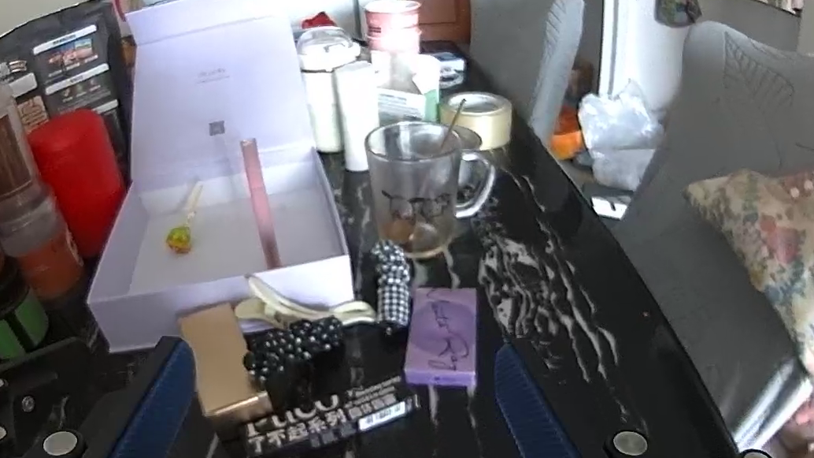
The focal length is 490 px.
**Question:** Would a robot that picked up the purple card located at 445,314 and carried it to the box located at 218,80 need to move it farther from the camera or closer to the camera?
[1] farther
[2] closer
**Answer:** 1

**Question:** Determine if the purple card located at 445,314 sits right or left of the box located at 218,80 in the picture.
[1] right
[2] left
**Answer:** 1

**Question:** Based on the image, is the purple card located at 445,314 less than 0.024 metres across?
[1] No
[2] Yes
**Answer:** 1

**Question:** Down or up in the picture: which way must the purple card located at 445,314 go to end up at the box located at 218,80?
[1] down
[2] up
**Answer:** 2

